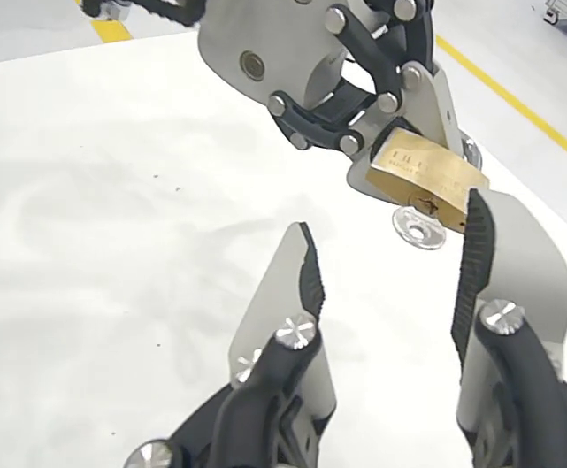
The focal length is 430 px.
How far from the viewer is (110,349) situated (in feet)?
1.027

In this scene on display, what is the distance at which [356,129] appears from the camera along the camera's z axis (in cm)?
16.5

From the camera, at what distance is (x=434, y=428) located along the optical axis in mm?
287

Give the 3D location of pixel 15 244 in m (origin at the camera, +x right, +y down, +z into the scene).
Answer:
(-0.198, 0.008, 0.355)

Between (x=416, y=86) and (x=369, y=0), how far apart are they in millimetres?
34

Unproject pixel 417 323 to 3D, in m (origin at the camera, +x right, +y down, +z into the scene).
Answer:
(0.113, 0.076, 0.338)

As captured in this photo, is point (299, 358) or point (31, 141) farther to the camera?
point (31, 141)

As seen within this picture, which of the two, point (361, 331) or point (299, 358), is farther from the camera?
point (361, 331)

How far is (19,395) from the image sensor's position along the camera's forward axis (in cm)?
29.3

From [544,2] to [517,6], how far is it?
0.449 metres

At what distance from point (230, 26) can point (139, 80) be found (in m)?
0.353

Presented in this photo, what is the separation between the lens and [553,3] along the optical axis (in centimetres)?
257.2

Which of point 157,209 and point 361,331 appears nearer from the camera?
point 361,331

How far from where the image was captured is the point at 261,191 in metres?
0.409

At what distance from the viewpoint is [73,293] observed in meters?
0.336

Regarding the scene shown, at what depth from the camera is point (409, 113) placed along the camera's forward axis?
15.7 cm

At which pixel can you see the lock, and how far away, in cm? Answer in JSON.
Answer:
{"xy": [423, 173], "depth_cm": 14.6}

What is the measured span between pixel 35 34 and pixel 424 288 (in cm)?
179.7

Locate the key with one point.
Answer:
[419,228]
